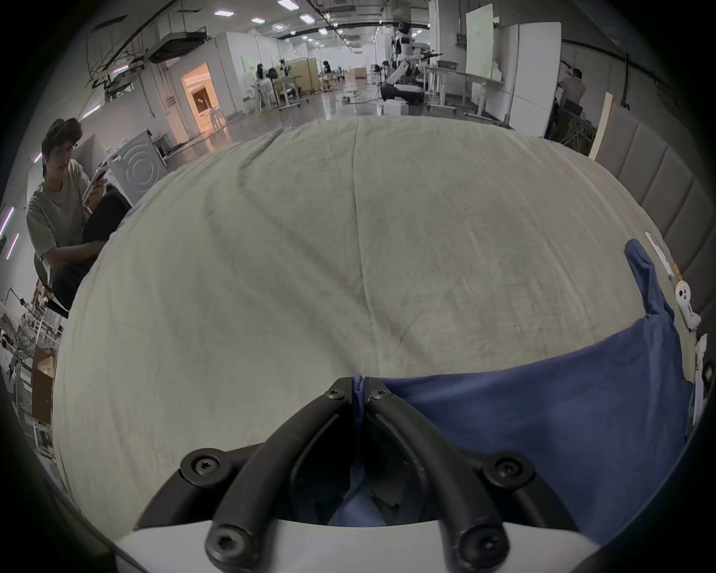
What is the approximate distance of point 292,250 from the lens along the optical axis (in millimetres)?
197

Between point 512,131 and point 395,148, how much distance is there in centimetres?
53.9

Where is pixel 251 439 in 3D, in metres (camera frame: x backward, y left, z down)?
(-0.107, 0.072, 0.103)

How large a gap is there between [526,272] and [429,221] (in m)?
0.11

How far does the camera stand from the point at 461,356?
13.0 cm

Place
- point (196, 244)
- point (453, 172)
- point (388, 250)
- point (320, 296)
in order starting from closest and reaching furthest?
point (320, 296)
point (388, 250)
point (196, 244)
point (453, 172)

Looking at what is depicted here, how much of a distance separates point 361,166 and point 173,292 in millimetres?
304

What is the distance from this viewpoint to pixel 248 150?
0.42 meters

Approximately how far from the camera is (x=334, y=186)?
257 millimetres

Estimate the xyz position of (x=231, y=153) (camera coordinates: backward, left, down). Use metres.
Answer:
(-0.448, 0.357, -0.377)

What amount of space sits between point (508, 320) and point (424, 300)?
0.07m

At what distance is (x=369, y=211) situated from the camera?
0.720 ft

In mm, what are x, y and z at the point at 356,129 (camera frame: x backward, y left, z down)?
(-409, 4, -371)

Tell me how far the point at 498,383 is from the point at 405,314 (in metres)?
0.08

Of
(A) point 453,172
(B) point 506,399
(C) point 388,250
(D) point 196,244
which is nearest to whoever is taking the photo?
(B) point 506,399

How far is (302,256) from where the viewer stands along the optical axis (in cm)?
19.1

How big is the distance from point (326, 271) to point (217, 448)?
16.8 centimetres

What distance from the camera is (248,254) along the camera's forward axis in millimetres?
200

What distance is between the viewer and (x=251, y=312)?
162 millimetres

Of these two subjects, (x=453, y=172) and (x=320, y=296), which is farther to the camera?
(x=453, y=172)

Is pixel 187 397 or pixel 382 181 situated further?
pixel 382 181

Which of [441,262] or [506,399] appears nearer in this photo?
[506,399]

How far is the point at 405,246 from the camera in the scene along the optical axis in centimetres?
18.8
